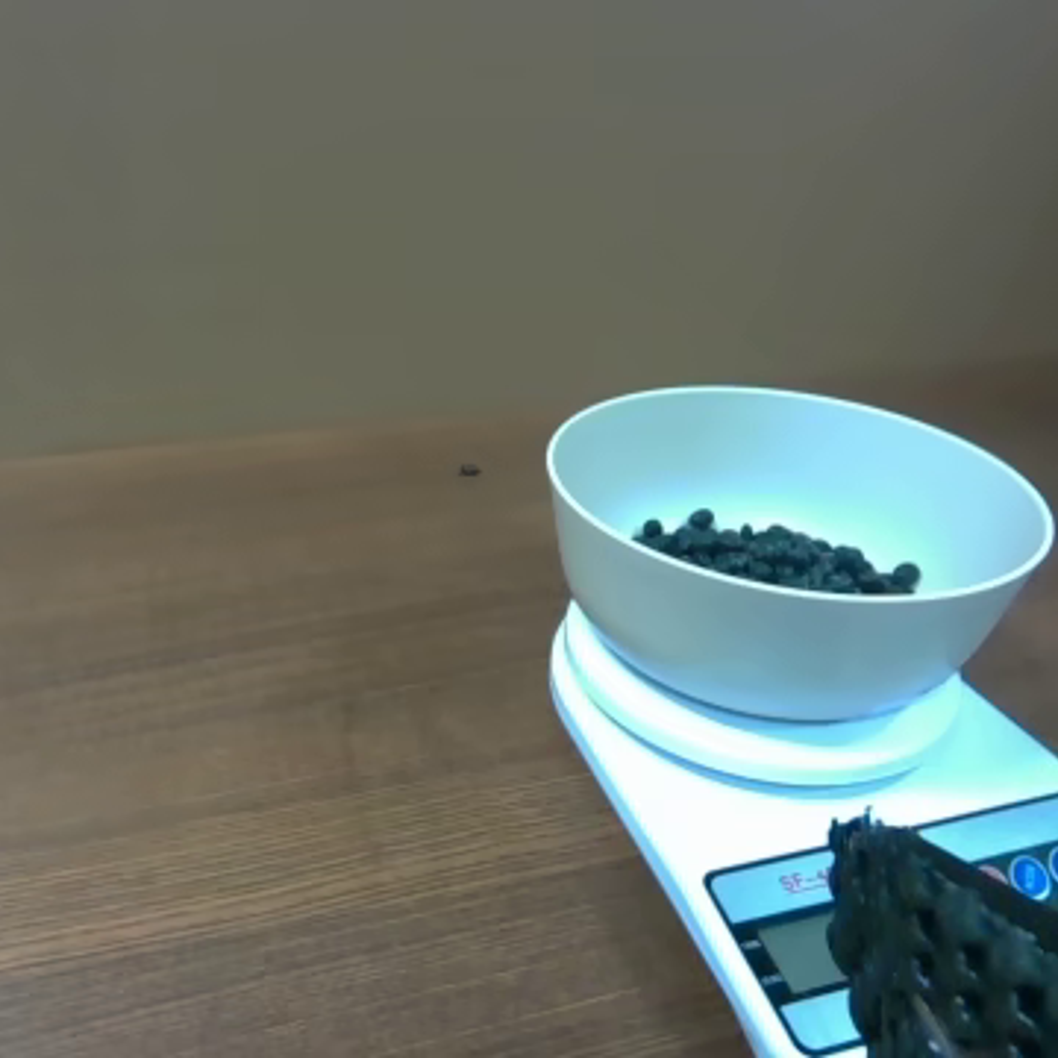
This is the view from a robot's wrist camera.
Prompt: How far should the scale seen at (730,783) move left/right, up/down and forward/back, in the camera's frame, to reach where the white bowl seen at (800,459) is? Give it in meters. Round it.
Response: Right 0.06 meters, up 0.11 meters, forward 0.09 meters.

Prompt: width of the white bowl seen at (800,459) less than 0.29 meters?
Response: Yes.

